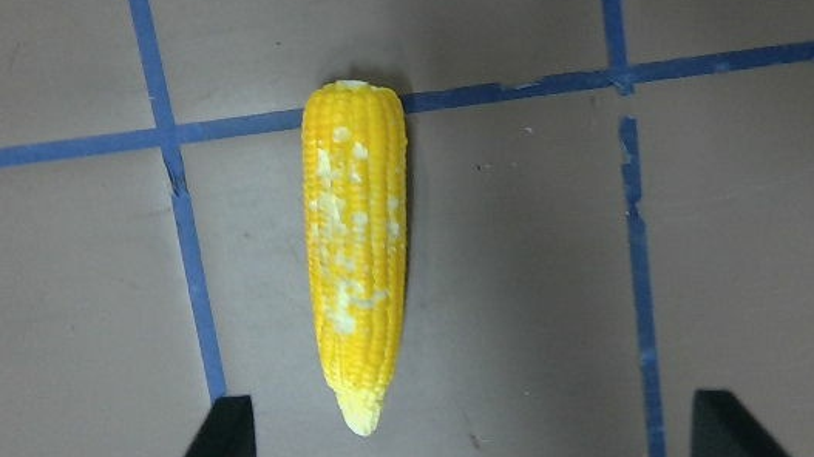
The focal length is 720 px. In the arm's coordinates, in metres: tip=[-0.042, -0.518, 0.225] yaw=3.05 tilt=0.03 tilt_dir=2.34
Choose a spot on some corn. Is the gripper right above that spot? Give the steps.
Corn: pixel (354, 142)
Where the gripper would land: (428, 205)
Gap right in the picture ≈ -0.035 m
Gap up in the picture ≈ 0.041 m
Picture right, in the arm's axes = (cos(yaw), sin(yaw)) = (cos(3.05), sin(3.05)) = (-0.996, 0.091)
Picture up, in the arm's axes = (-sin(yaw), cos(yaw)) = (-0.091, -0.996)
Move = gap right * picture right + gap up * picture up = -0.035 * (-0.996, 0.091) + 0.041 * (-0.091, -0.996) = (0.031, -0.044) m
Target = tip + move = (-0.042, -0.518) + (0.031, -0.044) = (-0.011, -0.562) m
Length of the move = sqrt(0.031^2 + (-0.044)^2) = 0.054 m
Lined up (within 0.02 m)? 0.054 >= 0.02, so no
